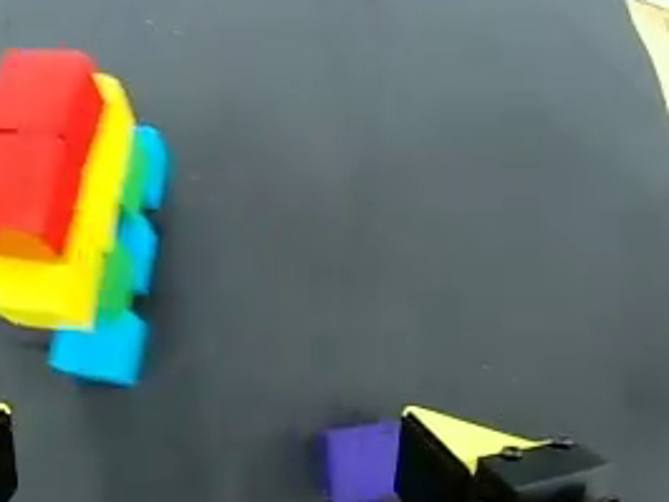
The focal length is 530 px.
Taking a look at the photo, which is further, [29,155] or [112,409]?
[112,409]

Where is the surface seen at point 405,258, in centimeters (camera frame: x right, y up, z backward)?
(3.5, -0.4, -26.2)

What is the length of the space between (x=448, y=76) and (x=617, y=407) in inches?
8.28

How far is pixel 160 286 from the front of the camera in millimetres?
242

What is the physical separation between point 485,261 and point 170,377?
0.164 meters

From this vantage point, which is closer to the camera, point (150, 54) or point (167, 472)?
point (167, 472)

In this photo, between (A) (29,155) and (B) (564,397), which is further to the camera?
(B) (564,397)

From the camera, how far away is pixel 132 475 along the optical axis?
0.211m

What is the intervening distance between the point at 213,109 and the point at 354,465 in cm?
19.5

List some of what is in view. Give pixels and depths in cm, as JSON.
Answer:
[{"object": "purple cube", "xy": [362, 462], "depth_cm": 19.8}, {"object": "red cubes", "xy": [29, 142], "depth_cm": 13.2}]

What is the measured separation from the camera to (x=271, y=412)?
0.229 meters

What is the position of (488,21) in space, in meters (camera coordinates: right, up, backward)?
(0.111, 0.149, -0.325)

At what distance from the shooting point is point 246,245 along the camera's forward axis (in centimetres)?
25.4

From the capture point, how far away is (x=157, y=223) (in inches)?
9.92

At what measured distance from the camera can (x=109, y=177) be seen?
6.97 inches

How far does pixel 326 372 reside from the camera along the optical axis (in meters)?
0.238

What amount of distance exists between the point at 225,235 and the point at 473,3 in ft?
0.766

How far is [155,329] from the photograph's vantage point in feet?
0.770
